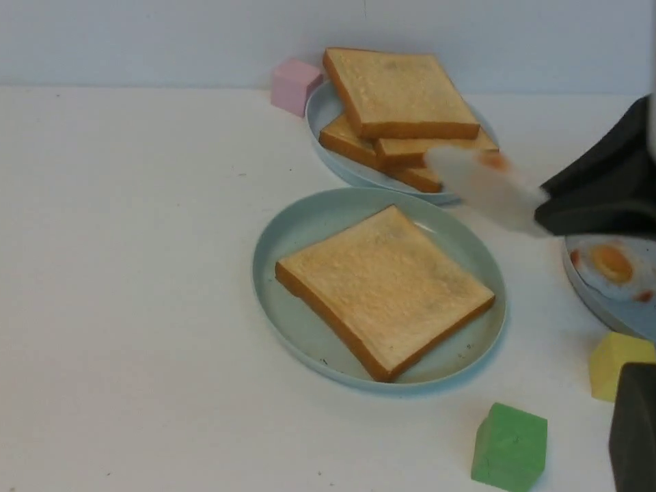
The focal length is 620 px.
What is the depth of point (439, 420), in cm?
39.0
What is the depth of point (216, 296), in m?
0.413
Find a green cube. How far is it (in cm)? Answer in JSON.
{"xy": [510, 447], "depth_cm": 35.0}
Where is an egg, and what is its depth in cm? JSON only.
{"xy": [488, 188], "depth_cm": 33.5}
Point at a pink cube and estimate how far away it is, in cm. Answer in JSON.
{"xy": [292, 85], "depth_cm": 55.7}
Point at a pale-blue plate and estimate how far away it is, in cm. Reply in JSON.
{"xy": [328, 112], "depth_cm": 57.4}
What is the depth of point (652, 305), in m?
0.512
